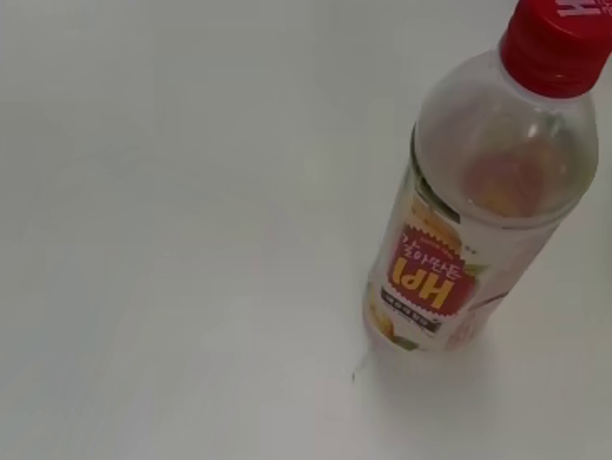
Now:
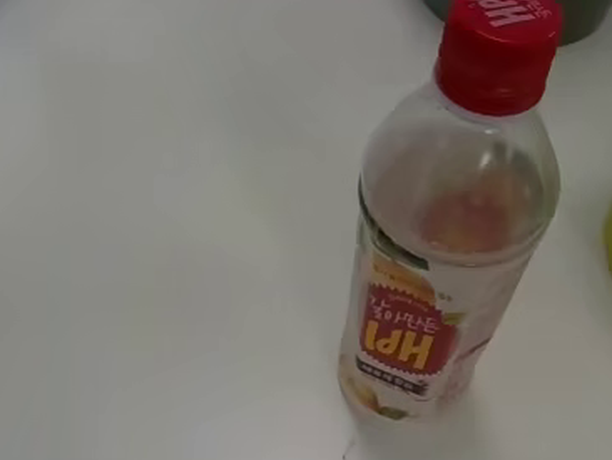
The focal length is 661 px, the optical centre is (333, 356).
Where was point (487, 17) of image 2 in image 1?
[556, 5]
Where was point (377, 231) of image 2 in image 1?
[420, 179]
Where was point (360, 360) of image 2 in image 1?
[384, 290]
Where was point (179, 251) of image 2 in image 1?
[235, 155]
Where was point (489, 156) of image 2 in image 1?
[535, 129]
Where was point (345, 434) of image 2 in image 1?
[358, 354]
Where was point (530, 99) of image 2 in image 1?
[584, 86]
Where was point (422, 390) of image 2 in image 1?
[435, 328]
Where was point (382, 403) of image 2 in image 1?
[397, 333]
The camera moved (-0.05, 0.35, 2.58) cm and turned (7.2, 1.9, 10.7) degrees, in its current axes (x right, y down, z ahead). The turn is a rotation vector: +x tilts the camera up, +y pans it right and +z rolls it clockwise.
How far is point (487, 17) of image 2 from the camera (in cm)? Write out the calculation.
Same point in image 1: (556, 5)
Lens distortion: small
With the camera's turn undone = (556, 5) rotated by (-7.2, -1.9, -10.7) degrees = (463, 77)
Parallax in y = 77 - 17 = 60 px
Pixels from centre = 77 - 356 = -279 px
Depth = (focal length * move down - pixels from centre * move ahead) / parallax = (661 * 0.35 - (-279) * 2.58) / 60 = (231.35 - (-719.82)) / 60 = 951.17 / 60 = 15.9 cm
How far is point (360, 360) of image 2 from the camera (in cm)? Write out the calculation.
Same point in image 1: (384, 290)
Lens distortion: small
With the camera's turn undone = (384, 290) rotated by (-7.2, -1.9, -10.7) degrees = (357, 367)
Parallax in y = 367 - 360 = 7 px, too small to triangulate
Estimated depth: about 29.3 cm
